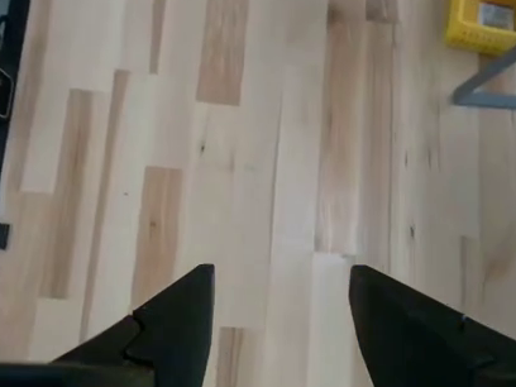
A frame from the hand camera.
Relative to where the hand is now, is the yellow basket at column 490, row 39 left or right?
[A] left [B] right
B
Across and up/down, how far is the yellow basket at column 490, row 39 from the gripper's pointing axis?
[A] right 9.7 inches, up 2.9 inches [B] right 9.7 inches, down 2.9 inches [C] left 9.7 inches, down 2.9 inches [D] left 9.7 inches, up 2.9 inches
A
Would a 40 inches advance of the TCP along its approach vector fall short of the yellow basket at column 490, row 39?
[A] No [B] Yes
A
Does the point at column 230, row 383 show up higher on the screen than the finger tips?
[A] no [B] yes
A
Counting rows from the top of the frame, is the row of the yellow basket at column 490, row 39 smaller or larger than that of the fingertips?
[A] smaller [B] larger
A
